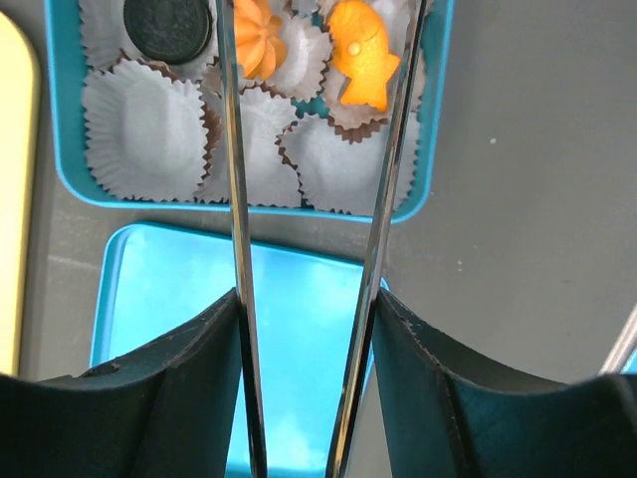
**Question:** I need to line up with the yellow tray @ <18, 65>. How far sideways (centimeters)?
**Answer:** Left 16.8cm.

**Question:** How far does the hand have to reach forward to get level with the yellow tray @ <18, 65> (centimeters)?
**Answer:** ~14.0cm.

